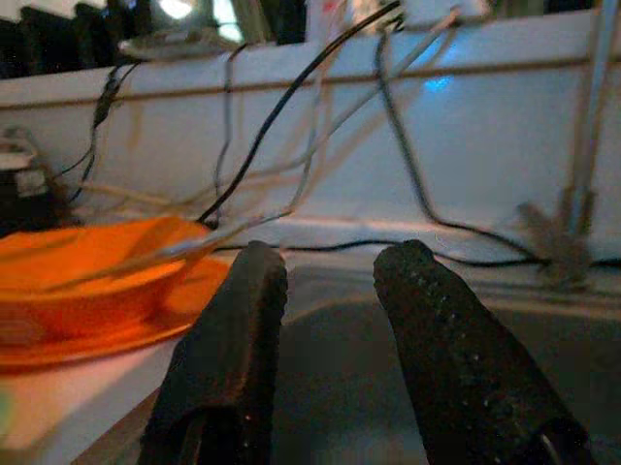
(1) Estimate the camera's range to the point at x=26, y=410. (in mm) Just the number.
Solution: 220
(2) From this vantage point, how far off is the point at x=73, y=246 in mm? Just the number.
Solution: 372
(3) Give me the range from the camera to the point at x=341, y=185. (in mm) Just the number.
Solution: 437
(4) In this picture, how far from the camera is the point at x=274, y=329 in mm? Just the number.
Solution: 76
